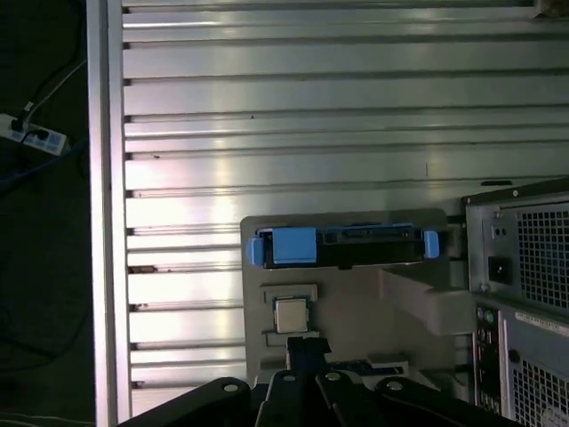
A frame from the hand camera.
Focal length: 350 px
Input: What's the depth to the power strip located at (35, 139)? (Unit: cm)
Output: Its depth is about 116.9 cm.
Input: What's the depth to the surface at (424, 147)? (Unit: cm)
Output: Its depth is about 38.5 cm.
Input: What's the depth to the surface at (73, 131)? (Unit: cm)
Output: Its depth is about 119.2 cm.
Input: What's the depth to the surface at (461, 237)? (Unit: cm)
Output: Its depth is about 37.8 cm.
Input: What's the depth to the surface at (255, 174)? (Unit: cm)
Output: Its depth is about 37.6 cm.
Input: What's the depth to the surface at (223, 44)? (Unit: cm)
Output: Its depth is about 38.0 cm.
